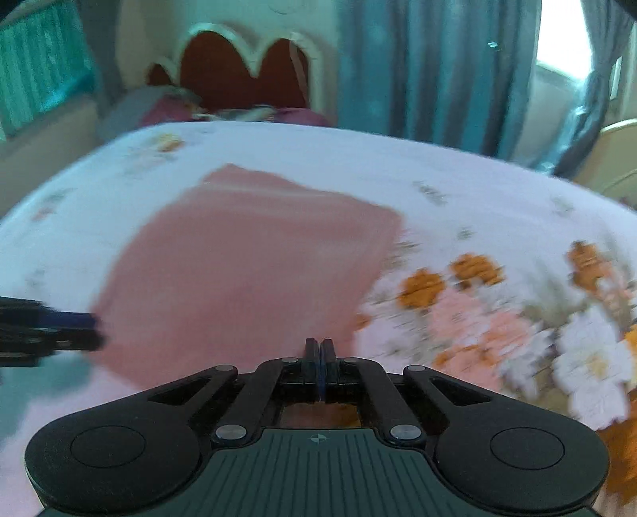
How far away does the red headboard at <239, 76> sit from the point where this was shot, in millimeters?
1348mm
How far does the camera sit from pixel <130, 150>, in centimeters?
56.5cm
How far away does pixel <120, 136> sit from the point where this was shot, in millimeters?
1251mm
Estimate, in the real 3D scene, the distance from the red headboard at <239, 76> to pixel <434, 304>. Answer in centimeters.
168.9cm
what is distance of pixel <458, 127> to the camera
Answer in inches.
42.5in
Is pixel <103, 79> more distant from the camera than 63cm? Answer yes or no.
yes
